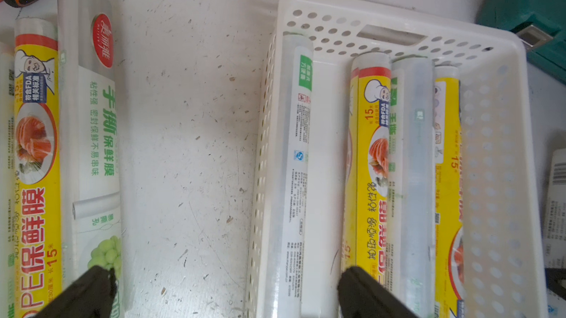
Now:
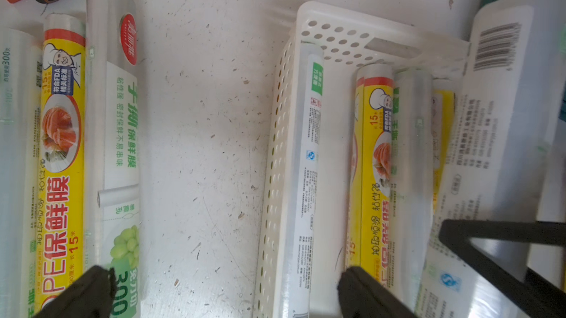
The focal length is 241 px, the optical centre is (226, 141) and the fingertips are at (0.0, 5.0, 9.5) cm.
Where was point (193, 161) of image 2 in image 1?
[178, 165]
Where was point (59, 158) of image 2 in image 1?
[33, 169]
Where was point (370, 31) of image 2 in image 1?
[362, 18]
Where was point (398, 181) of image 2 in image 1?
[396, 179]
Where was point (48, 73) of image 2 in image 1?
[20, 80]
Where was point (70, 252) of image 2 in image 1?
[49, 265]
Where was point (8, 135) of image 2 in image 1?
out of view
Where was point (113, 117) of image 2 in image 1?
[87, 125]
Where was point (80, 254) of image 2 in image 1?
[59, 267]
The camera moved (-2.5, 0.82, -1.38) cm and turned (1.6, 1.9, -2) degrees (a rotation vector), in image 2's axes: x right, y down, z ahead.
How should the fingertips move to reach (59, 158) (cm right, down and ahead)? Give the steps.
Same point in image 1: (33, 169)
Lens distortion: small
With the camera's turn undone = (33, 169) rotated by (-1.6, -1.9, 2) degrees = (18, 170)
Shift in x = 18 - 59 = -41 px
Pixels from centre = 18 - 226 = -208 px
Depth = (focal length × move right - pixels from centre × move ahead) / shift = (241 × (-2.5) - (-208) × (-1.38)) / (-41) = (-602.5 - 287.04) / (-41) = -889.54 / (-41) = 21.7 cm
Right of the camera = (x - centre x) × depth / focal length = (59 - 226) × 21.7 / 241 = -15.0 cm
Down from the camera = (y - centre y) × depth / focal length = (158 - 141) × 21.7 / 241 = 1.5 cm
Offset = (right, down, depth) - fingertips = (-15.0, 1.5, 21.7) - (0.0, 5.0, 9.5) = (-15.0, -3.5, 12.2) cm
If I closed now, would that point be between the fingertips? no
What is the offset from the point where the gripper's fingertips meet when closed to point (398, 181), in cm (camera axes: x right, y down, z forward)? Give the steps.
Same point in image 1: (396, 179)
Lens distortion: small
With the camera's turn undone = (396, 179) rotated by (-1.6, -1.9, 2) degrees = (384, 191)
Shift in x = 384 - 398 = -14 px
Pixels from centre = 384 - 226 = 158 px
Depth = (focal length × move right - pixels from centre × move ahead) / shift = (241 × (-2.5) - 158 × (-1.38)) / (-14) = (-602.5 - (-218.04)) / (-14) = -384.46 / (-14) = 27.5 cm
Right of the camera ≈ 19.6 cm
Down from the camera ≈ 4.2 cm
Offset = (right, down, depth) - fingertips = (19.6, 4.2, 27.5) - (0.0, 5.0, 9.5) = (19.6, -0.8, 18.0) cm
If I closed now, would that point be between the fingertips? no
